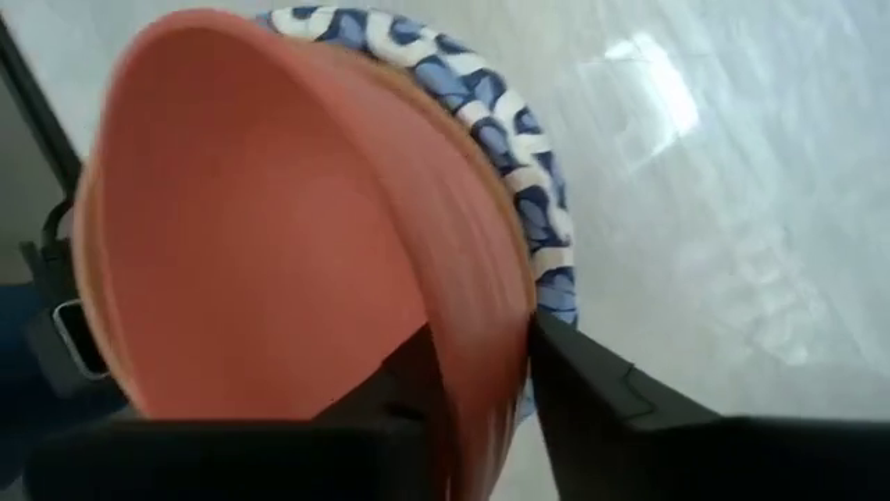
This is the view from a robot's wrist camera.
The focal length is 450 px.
In the pointing direction, the distance still to close between the jaws and the red bowl at (264, 238) is 5.6cm.
To center the red bowl at (264, 238) on the tool axis, the gripper moves 7.8cm to the left and 0.4cm up.
